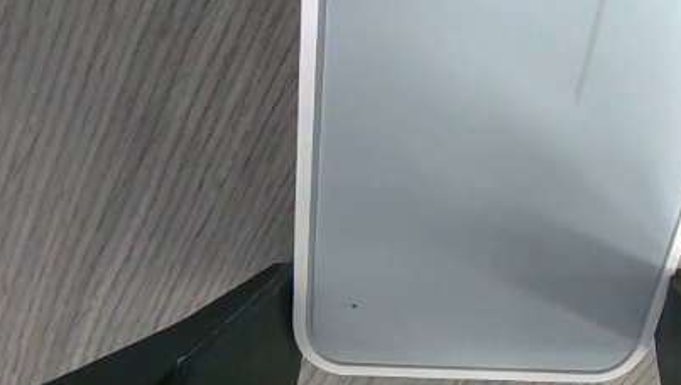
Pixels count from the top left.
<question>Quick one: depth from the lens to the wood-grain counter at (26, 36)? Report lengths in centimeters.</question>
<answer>roughly 13.5 centimeters</answer>
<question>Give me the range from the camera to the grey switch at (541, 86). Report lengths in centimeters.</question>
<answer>roughly 11.0 centimeters</answer>
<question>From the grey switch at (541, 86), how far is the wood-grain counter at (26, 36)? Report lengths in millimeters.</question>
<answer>roughly 87 millimeters</answer>
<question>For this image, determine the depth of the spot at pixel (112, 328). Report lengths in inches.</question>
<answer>roughly 6.6 inches</answer>
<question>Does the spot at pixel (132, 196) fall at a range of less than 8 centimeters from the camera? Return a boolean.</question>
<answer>false</answer>
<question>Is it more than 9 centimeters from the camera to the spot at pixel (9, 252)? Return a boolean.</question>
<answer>true</answer>
